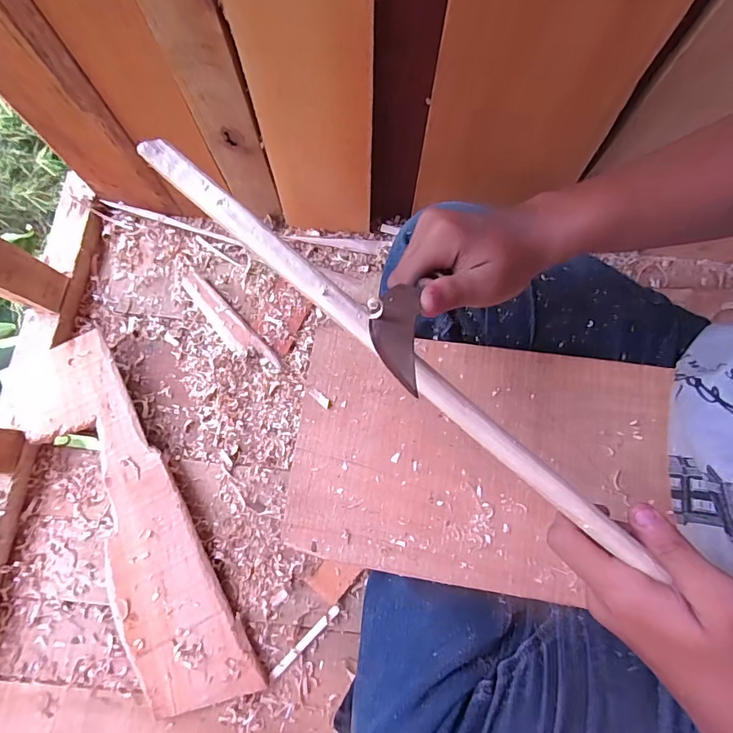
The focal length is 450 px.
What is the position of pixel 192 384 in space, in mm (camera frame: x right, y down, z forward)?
(-230, 24, 602)

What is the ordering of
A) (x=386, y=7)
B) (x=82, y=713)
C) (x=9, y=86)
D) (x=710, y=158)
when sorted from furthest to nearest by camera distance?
(x=82, y=713) → (x=9, y=86) → (x=386, y=7) → (x=710, y=158)

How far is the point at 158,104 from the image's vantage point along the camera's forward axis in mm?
446

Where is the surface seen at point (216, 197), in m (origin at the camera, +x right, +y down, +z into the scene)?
(-0.073, -0.082, 0.222)

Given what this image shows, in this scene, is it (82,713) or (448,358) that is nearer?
(448,358)

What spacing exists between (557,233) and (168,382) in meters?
0.506

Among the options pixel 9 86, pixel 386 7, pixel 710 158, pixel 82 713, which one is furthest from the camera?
pixel 82 713

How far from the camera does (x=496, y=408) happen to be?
0.393 meters

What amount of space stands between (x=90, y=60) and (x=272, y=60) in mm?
162

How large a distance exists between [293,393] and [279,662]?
0.319 meters

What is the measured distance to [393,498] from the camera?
0.382m

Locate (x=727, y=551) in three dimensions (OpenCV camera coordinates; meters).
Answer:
(0.245, 0.126, 0.309)

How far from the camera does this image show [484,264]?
277mm

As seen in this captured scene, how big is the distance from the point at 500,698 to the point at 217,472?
392 millimetres

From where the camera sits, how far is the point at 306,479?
0.390 metres

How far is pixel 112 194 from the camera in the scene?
0.610 meters

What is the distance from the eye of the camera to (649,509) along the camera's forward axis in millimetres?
245

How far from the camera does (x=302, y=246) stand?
2.076 feet

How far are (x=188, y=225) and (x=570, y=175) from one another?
479mm

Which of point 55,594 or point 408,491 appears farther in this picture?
point 55,594

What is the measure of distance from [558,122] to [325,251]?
32.5cm

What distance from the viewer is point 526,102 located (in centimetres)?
39.0

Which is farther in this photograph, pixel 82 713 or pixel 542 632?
pixel 82 713
